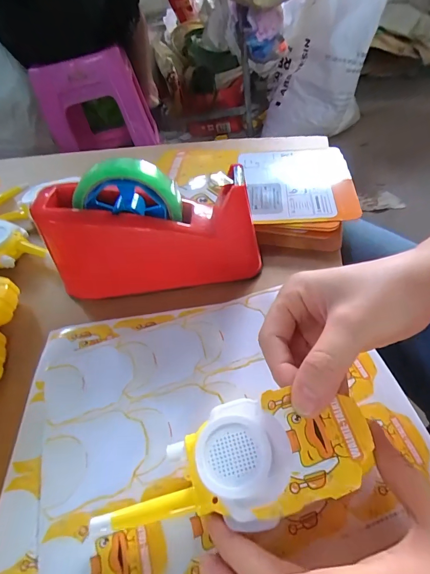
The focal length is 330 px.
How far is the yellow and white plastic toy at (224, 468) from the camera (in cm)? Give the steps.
Opposite edges: (88, 527), (371, 432)
Actual size: about 17.0 cm
Apparent size = sqrt((371 - 88)^2 + (527 - 432)^2) = 299 px
Distance from the camera = focal length * actual size / apparent size = 330 * 17.0 / 299 = 18.8 cm
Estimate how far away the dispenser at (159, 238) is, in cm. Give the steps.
Opposite edges: (37, 229), (249, 201)
Actual size: about 20.1 cm
Apparent size = sqrt((249 - 37)^2 + (229 - 201)^2) = 214 px
Distance from the camera = focal length * actual size / apparent size = 330 * 20.1 / 214 = 31.0 cm
